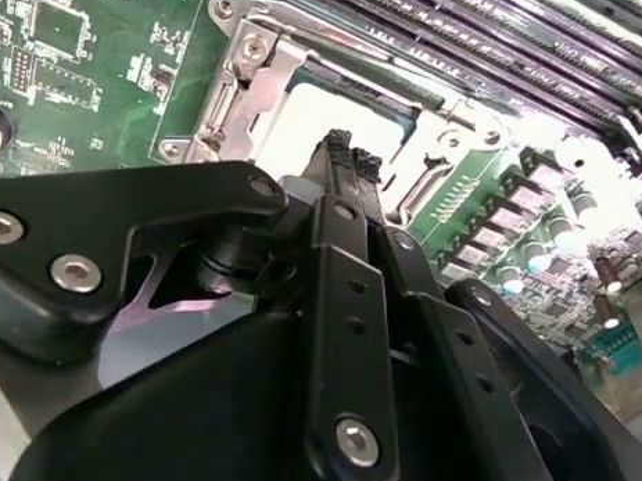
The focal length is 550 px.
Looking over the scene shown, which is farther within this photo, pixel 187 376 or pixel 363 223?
pixel 363 223

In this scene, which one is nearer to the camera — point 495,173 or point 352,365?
point 352,365

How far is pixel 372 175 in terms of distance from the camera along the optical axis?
15.3 cm

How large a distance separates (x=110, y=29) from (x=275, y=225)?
98 mm

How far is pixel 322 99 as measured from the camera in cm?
16.7

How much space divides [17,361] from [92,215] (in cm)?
2.3

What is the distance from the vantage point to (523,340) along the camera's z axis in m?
0.112

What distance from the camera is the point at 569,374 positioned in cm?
10.7

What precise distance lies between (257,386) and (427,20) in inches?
4.75

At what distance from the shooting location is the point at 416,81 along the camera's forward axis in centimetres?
16.8

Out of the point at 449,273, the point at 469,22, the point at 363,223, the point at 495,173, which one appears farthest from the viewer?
the point at 449,273

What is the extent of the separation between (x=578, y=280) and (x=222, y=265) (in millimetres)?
169

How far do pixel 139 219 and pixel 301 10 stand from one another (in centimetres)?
9.6

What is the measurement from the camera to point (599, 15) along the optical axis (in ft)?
0.491

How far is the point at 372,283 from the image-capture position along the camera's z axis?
95 millimetres

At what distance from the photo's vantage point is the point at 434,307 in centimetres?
10.0

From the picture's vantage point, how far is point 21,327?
0.067 metres

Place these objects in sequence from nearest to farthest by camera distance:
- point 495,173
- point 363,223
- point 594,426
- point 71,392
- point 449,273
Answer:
1. point 71,392
2. point 594,426
3. point 363,223
4. point 495,173
5. point 449,273

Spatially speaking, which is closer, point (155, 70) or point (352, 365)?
point (352, 365)

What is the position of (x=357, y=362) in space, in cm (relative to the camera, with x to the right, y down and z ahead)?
(0.5, 1.6, 7.6)

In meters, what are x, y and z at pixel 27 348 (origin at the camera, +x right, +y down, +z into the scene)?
(-0.037, 0.014, 0.069)

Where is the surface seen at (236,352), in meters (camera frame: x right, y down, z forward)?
(-0.012, 0.016, 0.078)

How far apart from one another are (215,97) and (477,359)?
0.119 meters
